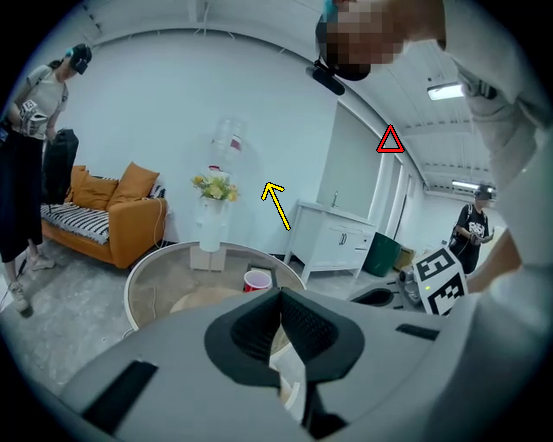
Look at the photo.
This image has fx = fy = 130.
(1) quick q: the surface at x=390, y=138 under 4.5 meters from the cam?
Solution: yes
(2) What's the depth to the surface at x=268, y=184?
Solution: The depth of the surface at x=268, y=184 is 1.35 meters.
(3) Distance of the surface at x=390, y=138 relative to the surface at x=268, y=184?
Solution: The estimated distance from the surface at x=390, y=138 to the surface at x=268, y=184 is 2.94 meters.
